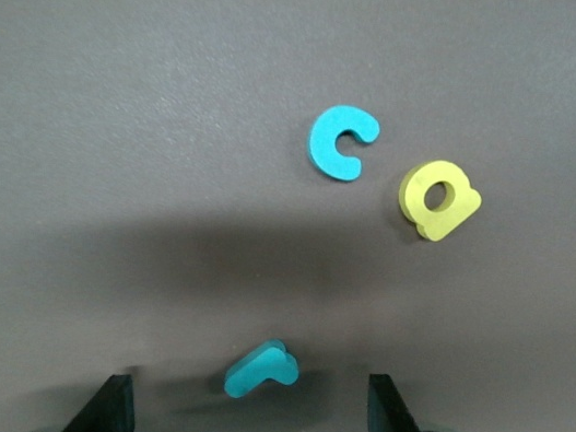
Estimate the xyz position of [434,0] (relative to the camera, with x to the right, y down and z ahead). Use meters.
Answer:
(0.052, -0.076, 0.152)

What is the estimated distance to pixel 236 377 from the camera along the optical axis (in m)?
0.149

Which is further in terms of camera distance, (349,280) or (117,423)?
(349,280)

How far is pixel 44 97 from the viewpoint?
0.462 ft

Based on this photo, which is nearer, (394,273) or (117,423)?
(117,423)

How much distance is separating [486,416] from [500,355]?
0.084 feet

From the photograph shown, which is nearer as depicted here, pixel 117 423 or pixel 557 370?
pixel 117 423

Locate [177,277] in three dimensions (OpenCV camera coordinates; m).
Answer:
(-0.040, 0.022, 0.151)

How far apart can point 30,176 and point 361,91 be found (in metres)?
0.119

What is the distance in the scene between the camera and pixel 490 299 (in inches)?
6.51

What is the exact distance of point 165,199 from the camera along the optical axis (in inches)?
5.84

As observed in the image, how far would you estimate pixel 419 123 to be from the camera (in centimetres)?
15.6

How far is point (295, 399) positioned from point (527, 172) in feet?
0.405

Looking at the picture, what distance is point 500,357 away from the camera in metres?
0.168

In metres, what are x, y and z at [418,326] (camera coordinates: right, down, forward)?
(0.050, 0.043, 0.163)

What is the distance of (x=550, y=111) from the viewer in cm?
16.1

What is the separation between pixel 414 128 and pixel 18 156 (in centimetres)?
13.9

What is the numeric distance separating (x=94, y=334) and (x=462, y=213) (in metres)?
0.140

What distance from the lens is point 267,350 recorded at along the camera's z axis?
15.0 centimetres

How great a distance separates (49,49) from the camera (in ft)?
0.458
